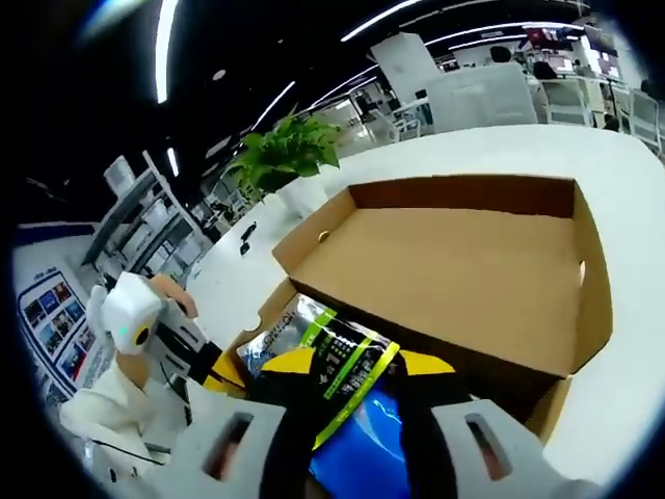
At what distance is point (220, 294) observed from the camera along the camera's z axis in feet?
2.034

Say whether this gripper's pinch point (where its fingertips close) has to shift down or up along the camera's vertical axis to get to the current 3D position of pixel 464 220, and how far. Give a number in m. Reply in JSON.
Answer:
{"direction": "up", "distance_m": 0.088}

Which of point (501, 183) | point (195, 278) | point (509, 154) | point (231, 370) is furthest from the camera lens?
point (195, 278)

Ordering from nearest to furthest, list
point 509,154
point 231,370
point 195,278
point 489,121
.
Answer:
1. point 231,370
2. point 509,154
3. point 489,121
4. point 195,278

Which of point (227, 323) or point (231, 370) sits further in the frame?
point (227, 323)

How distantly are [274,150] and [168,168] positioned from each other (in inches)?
159.41

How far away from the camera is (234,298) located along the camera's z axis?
0.534 metres

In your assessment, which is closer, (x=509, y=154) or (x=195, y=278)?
(x=509, y=154)

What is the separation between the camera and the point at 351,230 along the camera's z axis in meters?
0.297

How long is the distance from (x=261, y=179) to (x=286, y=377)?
62.5cm

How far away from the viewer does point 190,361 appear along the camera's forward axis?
168 mm

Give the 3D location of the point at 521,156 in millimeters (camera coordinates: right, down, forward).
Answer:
(395, -221, 349)

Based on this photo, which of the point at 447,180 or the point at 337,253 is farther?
the point at 337,253

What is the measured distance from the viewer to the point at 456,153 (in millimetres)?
513

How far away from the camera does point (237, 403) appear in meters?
0.057

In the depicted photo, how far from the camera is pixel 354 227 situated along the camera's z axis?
29.9cm

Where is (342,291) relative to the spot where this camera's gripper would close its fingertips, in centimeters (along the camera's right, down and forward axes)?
(-1.7, -1.9, 7.6)

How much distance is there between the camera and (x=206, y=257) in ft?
4.212

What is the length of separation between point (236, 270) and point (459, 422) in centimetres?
77.3

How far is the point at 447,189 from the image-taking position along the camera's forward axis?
0.218m

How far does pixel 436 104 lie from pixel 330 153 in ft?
1.838

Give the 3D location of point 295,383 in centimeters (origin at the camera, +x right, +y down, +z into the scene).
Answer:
(-2.1, 5.2, 7.5)

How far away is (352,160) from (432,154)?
52.3 cm

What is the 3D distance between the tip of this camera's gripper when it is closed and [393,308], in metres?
0.042

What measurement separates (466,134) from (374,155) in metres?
0.414

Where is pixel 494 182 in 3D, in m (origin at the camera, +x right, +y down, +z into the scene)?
(0.142, -0.069, 0.172)

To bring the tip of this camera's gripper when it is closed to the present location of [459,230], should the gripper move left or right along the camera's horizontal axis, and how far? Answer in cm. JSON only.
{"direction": "right", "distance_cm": 9.6}
